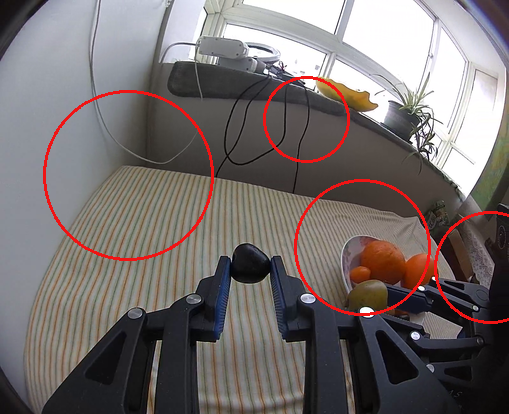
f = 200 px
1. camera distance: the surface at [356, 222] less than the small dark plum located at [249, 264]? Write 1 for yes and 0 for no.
0
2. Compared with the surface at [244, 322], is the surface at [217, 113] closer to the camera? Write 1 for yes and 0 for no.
0
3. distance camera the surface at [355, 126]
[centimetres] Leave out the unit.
42.4
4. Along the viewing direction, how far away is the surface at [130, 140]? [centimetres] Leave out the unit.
32.7
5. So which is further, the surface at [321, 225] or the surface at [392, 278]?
surface at [321, 225]
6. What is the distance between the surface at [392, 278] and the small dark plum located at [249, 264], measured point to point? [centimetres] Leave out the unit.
21.7
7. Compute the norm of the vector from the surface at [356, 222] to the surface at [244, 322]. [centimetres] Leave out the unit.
30.1
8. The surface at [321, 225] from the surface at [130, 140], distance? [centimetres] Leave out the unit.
40.6
